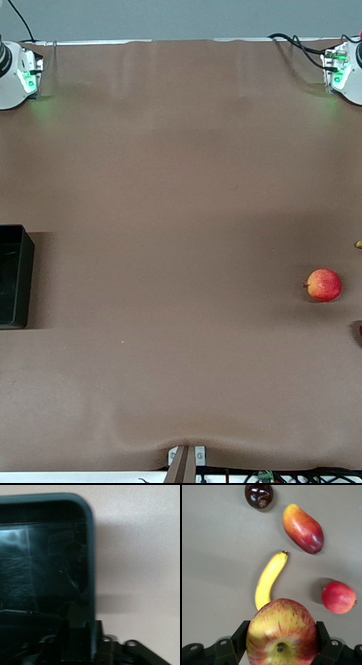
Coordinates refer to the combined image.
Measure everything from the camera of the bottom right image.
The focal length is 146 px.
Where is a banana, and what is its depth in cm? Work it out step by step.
Location: (269, 580)
Edge pixels: (257, 609), (280, 551)
Apparent size = sqrt((280 - 257)^2 + (609 - 551)^2) = 62 px
Physical size: about 15.8 cm
Depth = focal length * physical size / apparent size = 146 * 15.8 / 62 = 37.2 cm
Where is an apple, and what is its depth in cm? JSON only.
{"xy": [281, 633], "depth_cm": 12.1}
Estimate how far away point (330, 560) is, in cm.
37.5
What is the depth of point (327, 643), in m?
0.111
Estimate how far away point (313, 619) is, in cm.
14.0
